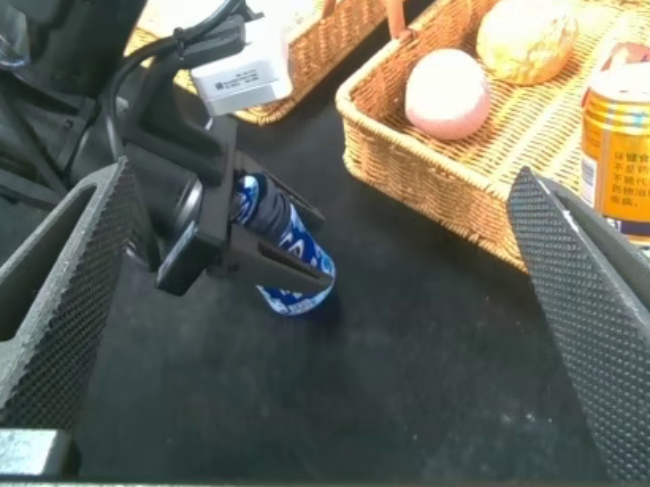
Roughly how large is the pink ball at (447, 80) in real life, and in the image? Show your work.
Actual size ~ 6.7 cm
Edge pixels: (447, 49), (447, 138)
Apparent size = 138 - 49 = 89 px
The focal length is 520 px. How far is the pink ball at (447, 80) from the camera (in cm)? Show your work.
Depth = focal length * actual size / apparent size = 520 * 6.7 / 89 = 39.1 cm
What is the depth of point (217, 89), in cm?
22.5
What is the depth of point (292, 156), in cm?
44.4
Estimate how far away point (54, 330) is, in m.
0.084
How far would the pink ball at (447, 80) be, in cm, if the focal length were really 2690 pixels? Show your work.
Depth = focal length * actual size / apparent size = 2690 * 6.7 / 89 = 202.5 cm
